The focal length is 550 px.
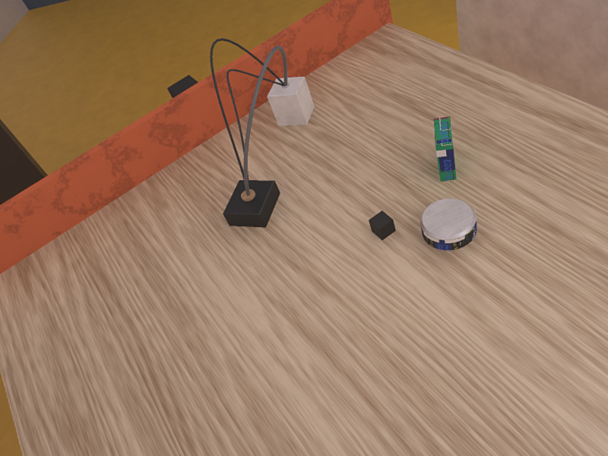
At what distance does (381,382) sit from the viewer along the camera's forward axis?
0.75 metres

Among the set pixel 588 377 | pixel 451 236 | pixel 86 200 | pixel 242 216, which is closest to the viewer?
pixel 588 377

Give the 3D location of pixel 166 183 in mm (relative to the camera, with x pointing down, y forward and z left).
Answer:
(-94, 1174, 290)

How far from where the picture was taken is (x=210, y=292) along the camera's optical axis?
94.0 cm

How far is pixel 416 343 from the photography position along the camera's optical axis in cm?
77.3

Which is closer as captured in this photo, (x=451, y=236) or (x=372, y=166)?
(x=451, y=236)

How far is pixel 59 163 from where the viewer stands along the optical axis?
2631 millimetres

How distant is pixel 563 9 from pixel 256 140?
0.72 meters

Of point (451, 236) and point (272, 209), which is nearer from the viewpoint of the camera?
point (451, 236)

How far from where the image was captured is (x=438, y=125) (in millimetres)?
925

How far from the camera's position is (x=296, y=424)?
0.74 m

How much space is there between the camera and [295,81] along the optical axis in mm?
1143

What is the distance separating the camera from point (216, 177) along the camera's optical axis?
3.740 feet

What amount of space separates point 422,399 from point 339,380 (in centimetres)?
11.6

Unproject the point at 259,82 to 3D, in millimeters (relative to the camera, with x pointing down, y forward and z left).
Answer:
(-241, 918, 74)

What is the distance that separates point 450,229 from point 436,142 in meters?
0.15

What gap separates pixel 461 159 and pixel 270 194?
346mm

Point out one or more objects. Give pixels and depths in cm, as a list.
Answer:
- block [382,225]: 89.3 cm
- box [444,149]: 90.3 cm
- can [448,224]: 84.9 cm
